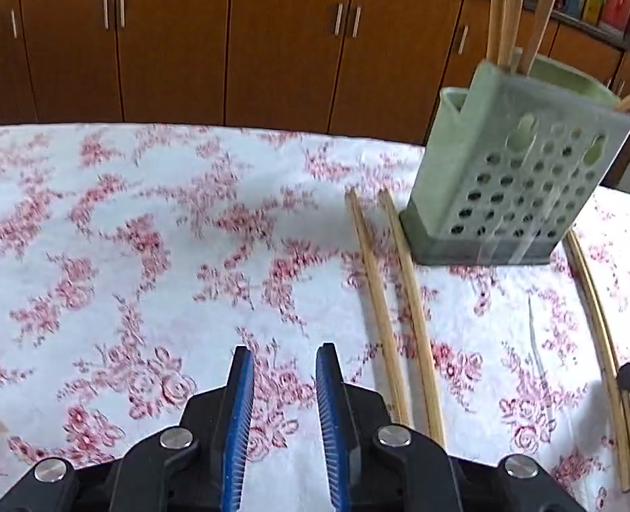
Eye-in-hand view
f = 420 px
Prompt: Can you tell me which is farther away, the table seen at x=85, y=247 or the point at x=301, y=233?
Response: point at x=301, y=233

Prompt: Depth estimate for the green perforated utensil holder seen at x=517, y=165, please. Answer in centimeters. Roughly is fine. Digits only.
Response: 22

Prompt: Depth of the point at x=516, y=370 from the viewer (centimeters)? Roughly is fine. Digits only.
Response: 22

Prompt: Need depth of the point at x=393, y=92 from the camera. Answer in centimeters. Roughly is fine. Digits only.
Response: 134

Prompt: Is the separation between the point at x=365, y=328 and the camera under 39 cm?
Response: yes

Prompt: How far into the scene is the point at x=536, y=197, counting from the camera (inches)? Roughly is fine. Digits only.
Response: 9

